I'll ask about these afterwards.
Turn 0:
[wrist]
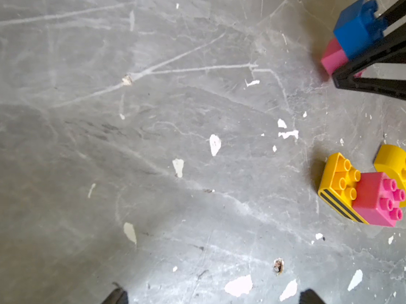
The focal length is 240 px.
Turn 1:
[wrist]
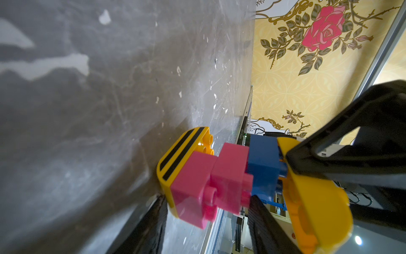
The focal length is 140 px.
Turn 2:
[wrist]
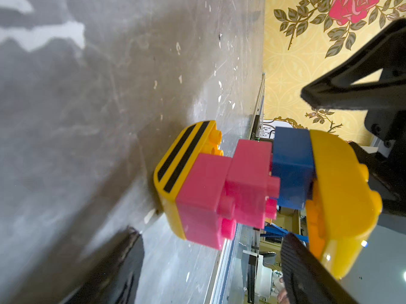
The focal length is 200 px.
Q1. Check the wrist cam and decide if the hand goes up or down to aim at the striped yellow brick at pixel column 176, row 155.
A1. Up.

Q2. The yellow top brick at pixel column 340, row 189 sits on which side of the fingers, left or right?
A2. Right.

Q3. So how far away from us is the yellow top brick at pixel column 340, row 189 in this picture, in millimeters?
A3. 81 millimeters.

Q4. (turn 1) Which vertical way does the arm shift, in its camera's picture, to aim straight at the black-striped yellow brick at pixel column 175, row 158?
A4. Up.

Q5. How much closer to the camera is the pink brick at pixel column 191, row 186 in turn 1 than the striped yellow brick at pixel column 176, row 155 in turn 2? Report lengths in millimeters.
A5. 31 millimeters.

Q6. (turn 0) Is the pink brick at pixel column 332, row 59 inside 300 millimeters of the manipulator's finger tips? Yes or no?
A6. Yes.

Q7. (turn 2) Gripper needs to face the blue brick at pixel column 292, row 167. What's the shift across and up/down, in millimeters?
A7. Right by 41 millimeters, up by 29 millimeters.

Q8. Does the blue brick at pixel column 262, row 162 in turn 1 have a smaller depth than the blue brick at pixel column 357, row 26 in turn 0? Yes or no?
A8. Yes.

